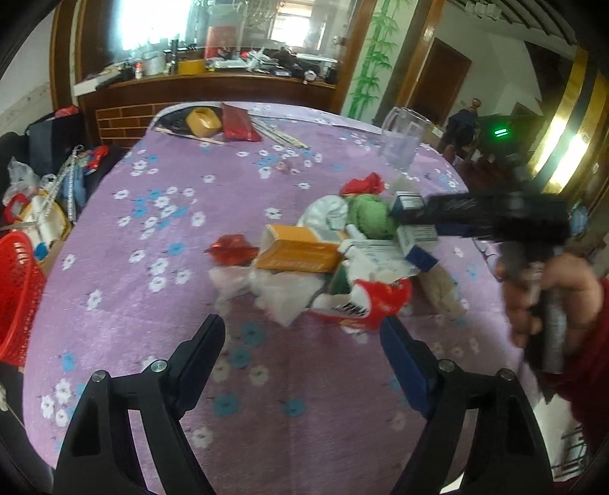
Query: Let me know the depth of the purple flowered cloth at (160, 305).
Result: 20.3 centimeters
Query: quick q: the surface at (338, 66) under 50 centimeters from the cam? Yes or no?
Result: no
Query: Find the distance between the surface at (264, 98) and the camera.
Result: 69.8 centimeters
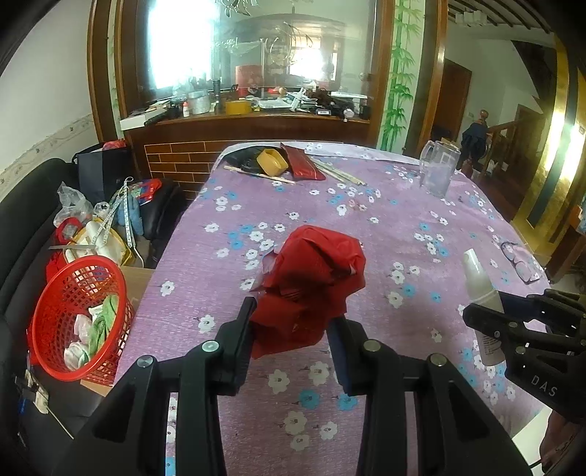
Query: Let me know the depth of the surface at (297, 159).
Result: 54.4 centimeters
Query: quick q: the surface at (325, 80) under 41 centimeters from the cam? Yes or no?
Result: no
Query: Find the distance between the crumpled red wrapper at (311, 289) and the camera.
Result: 9.4 centimeters
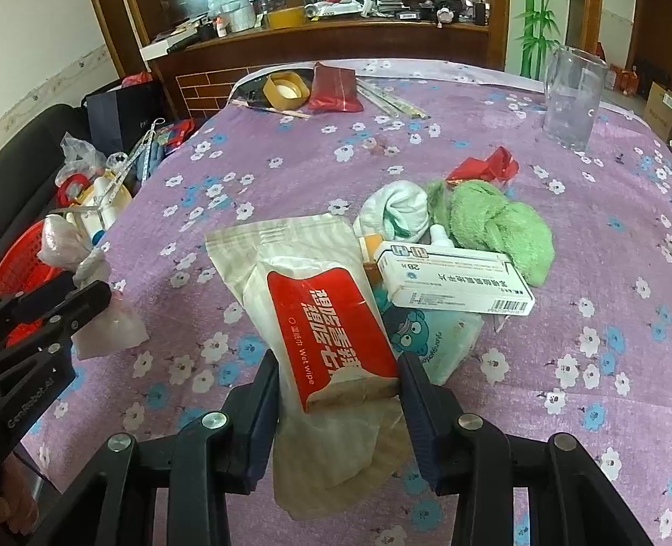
Query: Let me know the depth of the green cloth at (500, 225).
Result: 23.0 centimeters
Query: quick q: the red pouch at (337, 88) under 100 centimeters from the cam? Yes or no?
Result: yes
Query: Find the distance between the white sock at (396, 214) and the camera.
Result: 26.9 centimeters
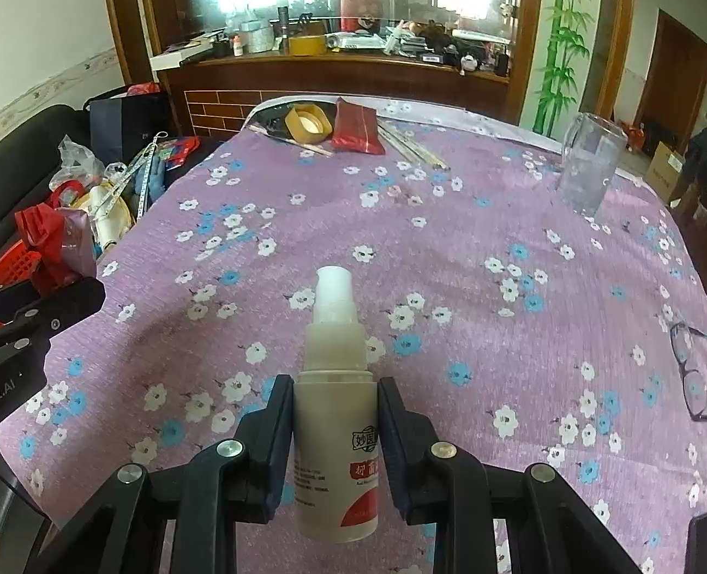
Query: Let me know the depth of the white spray bottle at (336, 412).
Result: 10.0 centimeters
Query: quick q: the surface at (487, 222) under 20 centimeters from the cam? Yes or no?
Result: no
Query: Find the distance between the purple cloth at (502, 303) and the camera.
Result: 31.2 centimeters
